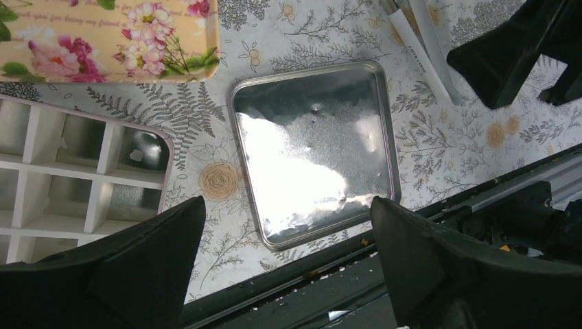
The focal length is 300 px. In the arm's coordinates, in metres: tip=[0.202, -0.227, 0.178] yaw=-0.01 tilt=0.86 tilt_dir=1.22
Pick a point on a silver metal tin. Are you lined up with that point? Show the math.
Silver metal tin: at (311, 120)
Where the gripper would land if lowered straight down: (230, 174)
Error right in the image ~ 0.090 m
Error up in the image ~ 0.058 m
Image right, in the arm's axes = (cos(yaw), sin(yaw)) = (cos(-0.01), sin(-0.01)) = (1.000, -0.010)
Image up, in the arm's axes = (-sin(yaw), cos(yaw)) = (0.010, 1.000)
Move = error right * image right + error up * image up = 0.090 * (1.000, -0.010) + 0.058 * (0.010, 1.000) = (0.091, 0.057) m
Target = tip + move = (0.202, -0.227) + (0.091, 0.057) = (0.293, -0.170) m
Length of the move = sqrt(0.091**2 + 0.057**2) = 0.107 m
Lined up (within 0.02 m)? 0.107 >= 0.02, so no
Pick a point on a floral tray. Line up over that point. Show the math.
Floral tray: at (73, 40)
Where the gripper would land if lowered straight down: (230, 174)
Error right in the image ~ -0.130 m
Error up in the image ~ 0.118 m
Image right, in the arm's axes = (cos(yaw), sin(yaw)) = (cos(-0.01), sin(-0.01)) = (1.000, -0.010)
Image up, in the arm's axes = (-sin(yaw), cos(yaw)) = (0.010, 1.000)
Move = error right * image right + error up * image up = -0.130 * (1.000, -0.010) + 0.118 * (0.010, 1.000) = (-0.129, 0.119) m
Target = tip + move = (0.202, -0.227) + (-0.129, 0.119) = (0.073, -0.108) m
Length of the move = sqrt((-0.129)**2 + 0.119**2) = 0.176 m
Lined up to begin with (within 0.02 m)? 0.176 >= 0.02, so no
